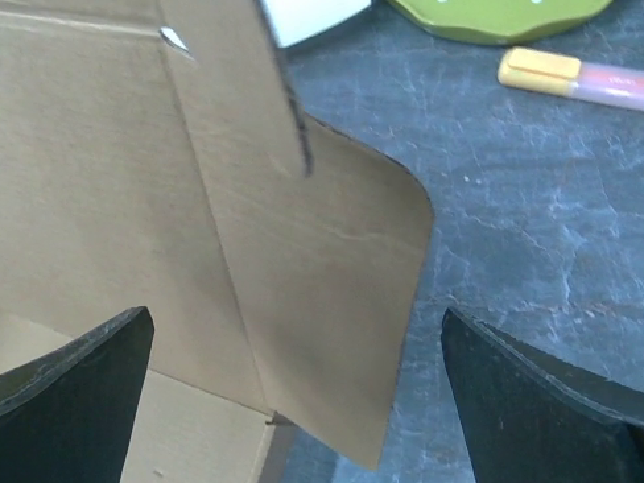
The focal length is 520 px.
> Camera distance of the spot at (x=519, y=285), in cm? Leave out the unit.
29.0
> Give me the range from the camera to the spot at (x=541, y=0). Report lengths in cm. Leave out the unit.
34.1
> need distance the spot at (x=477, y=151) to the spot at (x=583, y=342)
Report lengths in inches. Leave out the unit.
5.0
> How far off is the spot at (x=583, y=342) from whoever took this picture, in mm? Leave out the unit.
273
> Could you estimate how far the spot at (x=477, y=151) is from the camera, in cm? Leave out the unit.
32.3
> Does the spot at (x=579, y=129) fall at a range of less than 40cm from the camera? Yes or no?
yes
